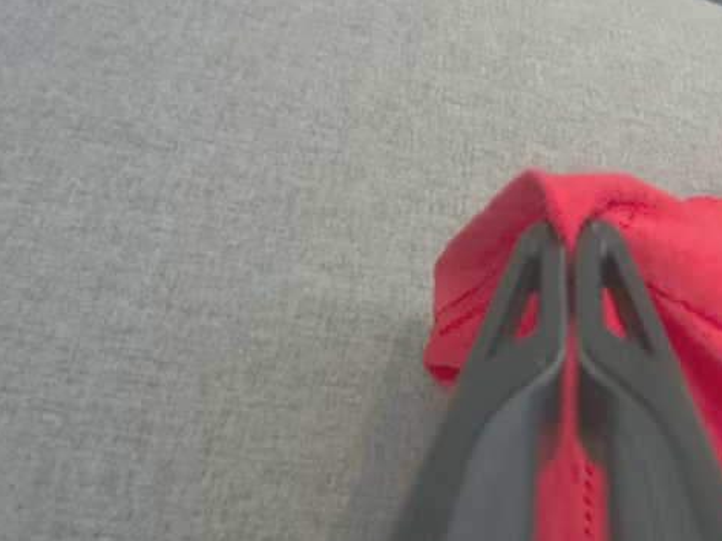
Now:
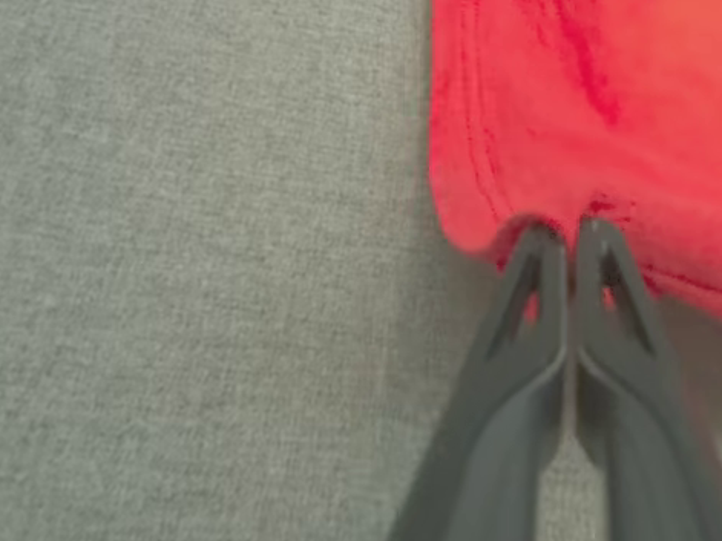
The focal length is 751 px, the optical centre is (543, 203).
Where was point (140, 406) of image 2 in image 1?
out of view
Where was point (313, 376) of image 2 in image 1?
out of view
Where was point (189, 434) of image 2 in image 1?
out of view
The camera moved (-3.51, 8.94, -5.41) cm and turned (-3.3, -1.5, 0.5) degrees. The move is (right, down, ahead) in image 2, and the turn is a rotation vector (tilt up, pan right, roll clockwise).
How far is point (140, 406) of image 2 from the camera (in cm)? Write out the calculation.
In image 1: out of view, so can't triangulate
Depth by eye ≈ 16.1 cm
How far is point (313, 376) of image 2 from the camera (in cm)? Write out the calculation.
In image 1: out of view, so can't triangulate
Depth by eye ≈ 17.4 cm
